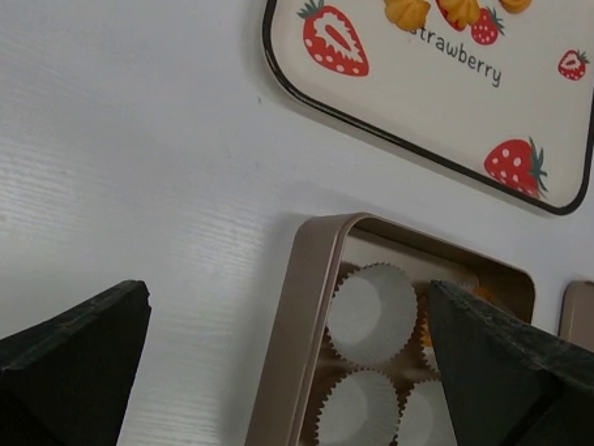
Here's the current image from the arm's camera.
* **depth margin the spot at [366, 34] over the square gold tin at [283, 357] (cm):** 6.6
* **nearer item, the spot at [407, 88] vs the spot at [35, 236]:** spot at [35, 236]
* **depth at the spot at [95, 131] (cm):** 29.6
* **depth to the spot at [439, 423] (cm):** 39.2
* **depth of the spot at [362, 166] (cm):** 38.1
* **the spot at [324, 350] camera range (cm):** 34.8
